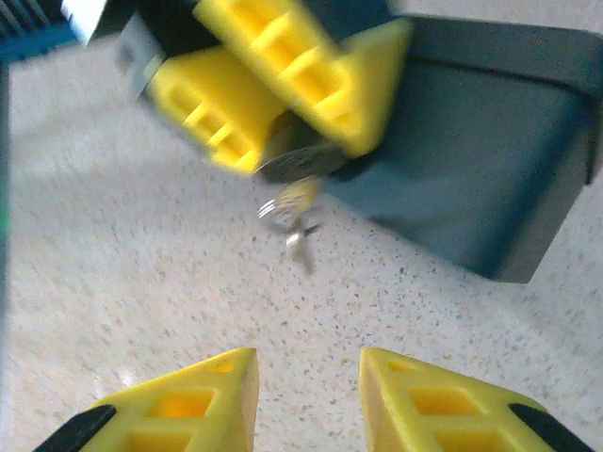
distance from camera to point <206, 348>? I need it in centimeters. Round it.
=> 25
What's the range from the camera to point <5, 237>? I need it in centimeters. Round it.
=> 31
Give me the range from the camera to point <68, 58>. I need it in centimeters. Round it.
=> 46
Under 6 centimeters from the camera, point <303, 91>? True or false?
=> false
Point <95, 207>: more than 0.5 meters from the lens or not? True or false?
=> false
